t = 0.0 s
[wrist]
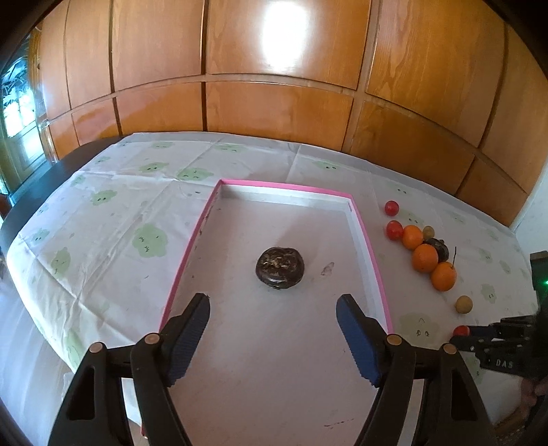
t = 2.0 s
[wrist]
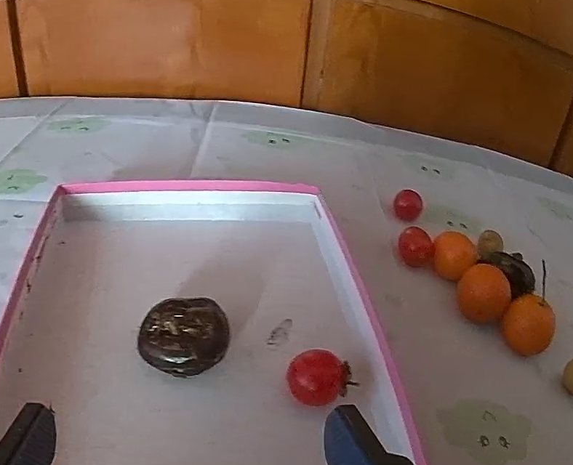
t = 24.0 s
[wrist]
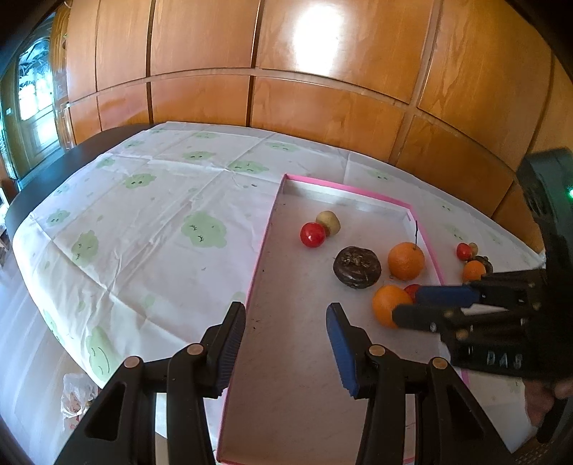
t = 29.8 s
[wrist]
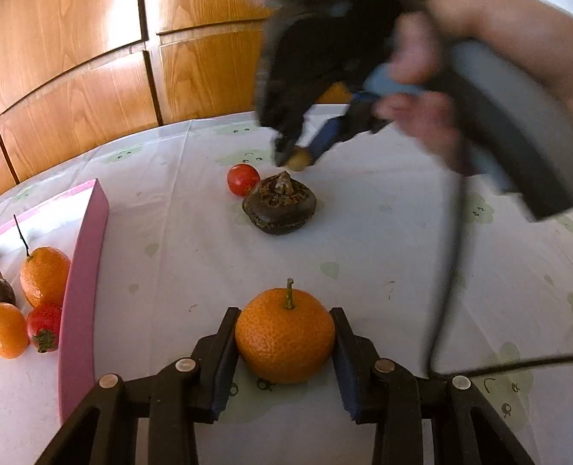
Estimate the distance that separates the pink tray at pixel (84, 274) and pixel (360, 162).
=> 255 mm.
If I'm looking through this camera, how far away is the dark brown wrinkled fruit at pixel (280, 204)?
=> 164 mm.
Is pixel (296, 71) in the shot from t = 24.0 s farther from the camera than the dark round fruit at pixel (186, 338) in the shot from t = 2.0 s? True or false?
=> True.
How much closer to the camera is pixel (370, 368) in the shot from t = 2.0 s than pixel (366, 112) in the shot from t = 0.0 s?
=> 168 mm.
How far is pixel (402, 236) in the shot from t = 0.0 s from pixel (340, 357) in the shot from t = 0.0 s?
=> 199 mm.
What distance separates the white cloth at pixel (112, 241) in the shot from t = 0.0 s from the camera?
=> 225 mm.
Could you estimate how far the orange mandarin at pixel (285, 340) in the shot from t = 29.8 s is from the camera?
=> 86 mm.
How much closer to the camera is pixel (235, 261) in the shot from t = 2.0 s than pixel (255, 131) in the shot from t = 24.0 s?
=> 184 mm.
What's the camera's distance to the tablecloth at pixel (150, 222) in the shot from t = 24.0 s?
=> 230 mm.
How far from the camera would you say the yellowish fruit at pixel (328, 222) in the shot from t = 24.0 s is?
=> 228 mm.
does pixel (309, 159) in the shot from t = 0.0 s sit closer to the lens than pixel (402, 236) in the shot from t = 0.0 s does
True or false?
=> False.
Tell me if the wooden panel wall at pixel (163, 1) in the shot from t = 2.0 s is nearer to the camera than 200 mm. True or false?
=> False.
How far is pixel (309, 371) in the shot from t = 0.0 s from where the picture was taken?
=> 148 mm.
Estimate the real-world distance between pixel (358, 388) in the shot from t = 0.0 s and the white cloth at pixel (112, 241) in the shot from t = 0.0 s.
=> 328 mm.
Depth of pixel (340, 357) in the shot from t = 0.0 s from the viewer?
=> 158 mm.
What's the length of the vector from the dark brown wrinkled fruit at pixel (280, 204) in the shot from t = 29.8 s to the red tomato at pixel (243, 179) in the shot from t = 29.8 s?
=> 50 mm.
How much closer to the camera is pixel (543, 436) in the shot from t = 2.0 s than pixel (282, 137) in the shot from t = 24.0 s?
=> 238 mm.
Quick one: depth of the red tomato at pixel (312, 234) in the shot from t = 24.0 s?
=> 213 mm.
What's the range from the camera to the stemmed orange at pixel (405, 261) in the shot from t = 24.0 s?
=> 199 mm.
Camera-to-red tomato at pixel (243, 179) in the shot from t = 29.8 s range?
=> 198 mm.
